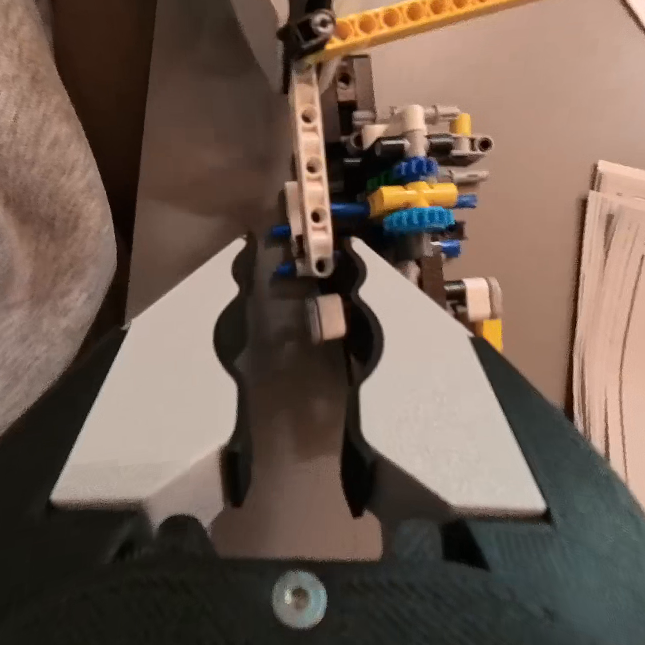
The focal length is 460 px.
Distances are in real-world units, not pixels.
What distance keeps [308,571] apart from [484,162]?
19.4cm

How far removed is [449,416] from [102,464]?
0.05 metres

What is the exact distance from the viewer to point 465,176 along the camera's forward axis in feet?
0.64

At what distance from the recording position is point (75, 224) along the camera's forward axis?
0.529ft

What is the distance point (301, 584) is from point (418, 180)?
0.398 feet

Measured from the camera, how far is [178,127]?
0.592 feet

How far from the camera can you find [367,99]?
0.18 metres

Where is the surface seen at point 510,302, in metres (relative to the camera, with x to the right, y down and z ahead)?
(0.083, -0.011, 0.208)

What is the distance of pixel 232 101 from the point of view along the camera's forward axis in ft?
0.60

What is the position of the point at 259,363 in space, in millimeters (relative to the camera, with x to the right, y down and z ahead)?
(-26, 15, 191)

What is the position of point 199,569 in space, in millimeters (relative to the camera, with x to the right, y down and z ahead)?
(-14, 27, 55)

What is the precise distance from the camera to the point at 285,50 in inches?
4.65

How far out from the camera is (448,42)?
0.652 ft

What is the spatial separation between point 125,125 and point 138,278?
3.33 inches

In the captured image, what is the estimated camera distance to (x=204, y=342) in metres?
0.09

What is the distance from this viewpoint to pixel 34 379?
0.555ft
